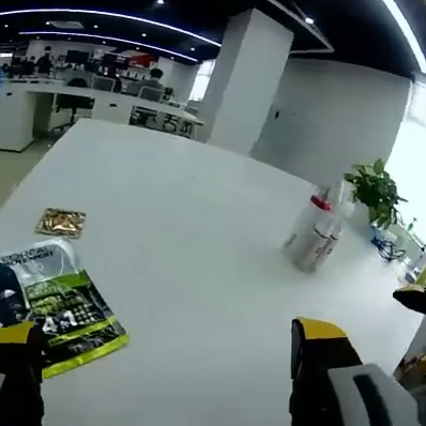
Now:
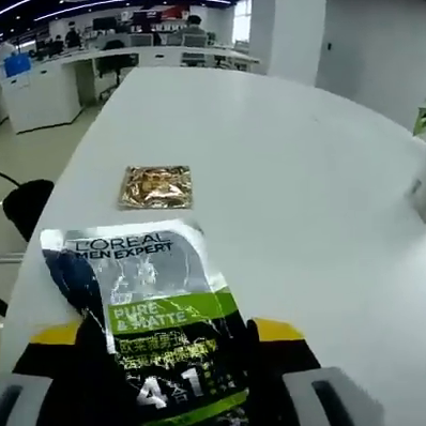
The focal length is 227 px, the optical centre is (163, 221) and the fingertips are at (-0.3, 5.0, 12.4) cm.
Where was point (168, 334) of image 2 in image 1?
[55, 296]
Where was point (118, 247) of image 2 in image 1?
[24, 256]
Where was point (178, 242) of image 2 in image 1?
[57, 250]
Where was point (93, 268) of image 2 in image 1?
[12, 269]
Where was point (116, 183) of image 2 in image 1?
[37, 217]
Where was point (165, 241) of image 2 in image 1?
[49, 250]
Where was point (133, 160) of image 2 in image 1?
[53, 201]
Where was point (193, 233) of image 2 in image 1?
[67, 246]
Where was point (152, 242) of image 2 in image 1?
[43, 251]
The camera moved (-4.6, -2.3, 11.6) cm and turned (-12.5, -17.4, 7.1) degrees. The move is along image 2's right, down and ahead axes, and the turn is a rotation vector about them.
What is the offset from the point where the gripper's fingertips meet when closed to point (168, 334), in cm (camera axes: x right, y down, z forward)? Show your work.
Same point in image 1: (55, 296)
Lens distortion: too large to triangulate
Estimated depth ≈ 10.4 cm
Right of the camera ≈ 0.2 cm
Down from the camera ≈ 5.6 cm
From the fingertips = (right, down, depth) − fingertips = (0.2, 5.6, 10.4) − (-0.3, 5.0, 12.4) = (0.5, 0.6, -2.0) cm
Would the fingertips close on that exact spot? yes
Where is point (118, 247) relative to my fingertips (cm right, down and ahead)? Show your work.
Same point in image 1: (24, 256)
Lens distortion: too large to triangulate
Estimated depth ≈ 14.1 cm
Right of the camera = (x − centre x) × depth / focal length = (118 − 163) × 14.1 / 227 = -2.8 cm
Down from the camera = (y − centre y) × depth / focal length = (247 − 221) × 14.1 / 227 = 1.6 cm
From the fingertips = (right, down, depth) − fingertips = (-2.8, 1.6, 14.1) − (-0.3, 5.0, 12.4) = (-2.5, -3.4, 1.7) cm
Would the fingertips close on that exact spot? no
